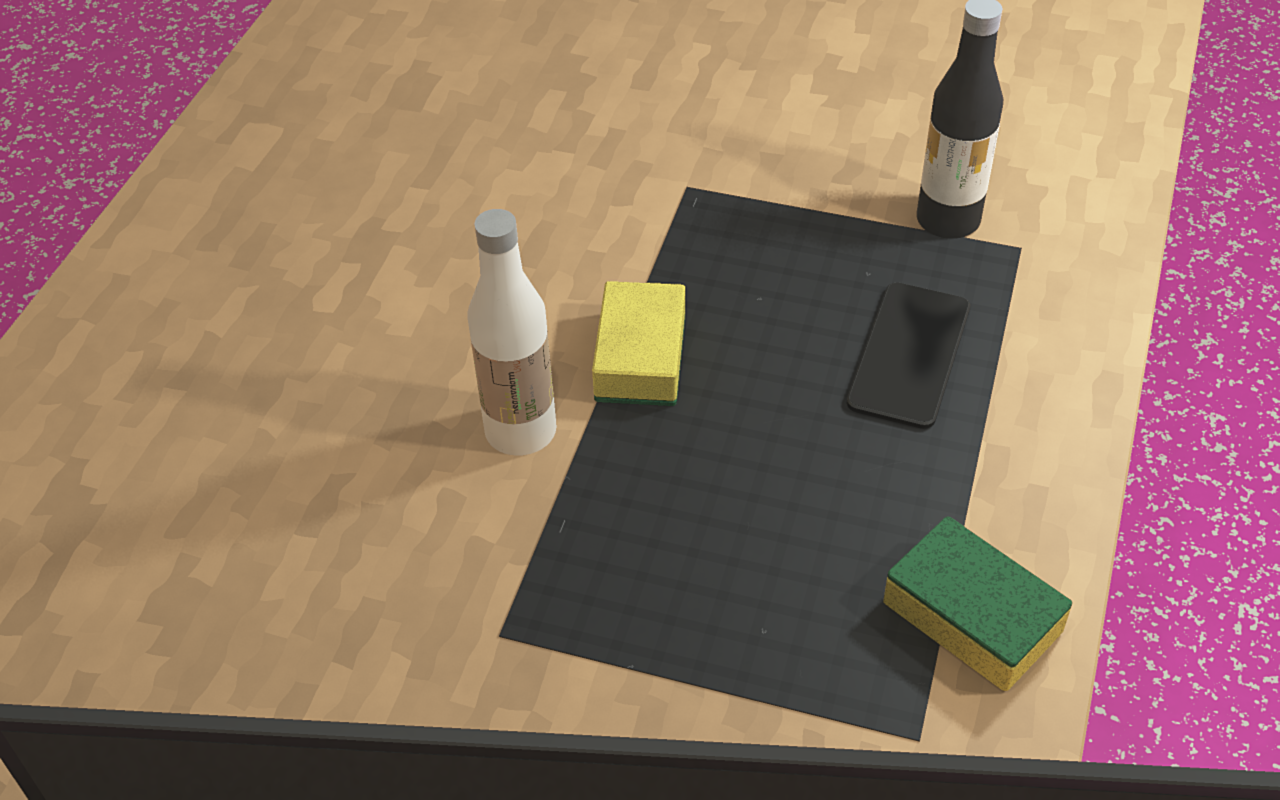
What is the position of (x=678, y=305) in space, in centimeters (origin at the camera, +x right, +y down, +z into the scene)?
(3.3, -8.1, 135.7)

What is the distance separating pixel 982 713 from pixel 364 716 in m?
0.445

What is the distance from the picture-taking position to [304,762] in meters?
0.664

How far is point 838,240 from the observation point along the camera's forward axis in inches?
57.59

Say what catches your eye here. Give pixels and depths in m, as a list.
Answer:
- sponge [639,343]: 1.329 m
- bottle [510,343]: 1.205 m

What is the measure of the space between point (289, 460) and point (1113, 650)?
3.844ft

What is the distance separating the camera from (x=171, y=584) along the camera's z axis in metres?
1.230

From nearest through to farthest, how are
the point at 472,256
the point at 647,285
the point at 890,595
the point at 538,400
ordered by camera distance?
the point at 890,595, the point at 538,400, the point at 647,285, the point at 472,256

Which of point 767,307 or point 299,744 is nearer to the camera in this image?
point 299,744

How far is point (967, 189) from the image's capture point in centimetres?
141.6

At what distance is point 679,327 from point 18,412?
565 mm

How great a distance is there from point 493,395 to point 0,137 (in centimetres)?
183.7

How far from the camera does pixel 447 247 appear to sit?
4.824ft

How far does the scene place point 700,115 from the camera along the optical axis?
5.209 ft

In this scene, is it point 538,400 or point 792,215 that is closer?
point 538,400

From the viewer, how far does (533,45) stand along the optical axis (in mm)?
1669

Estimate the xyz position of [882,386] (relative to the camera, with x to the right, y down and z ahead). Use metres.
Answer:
(0.203, -0.011, 1.334)

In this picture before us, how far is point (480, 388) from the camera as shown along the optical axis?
1.265 m
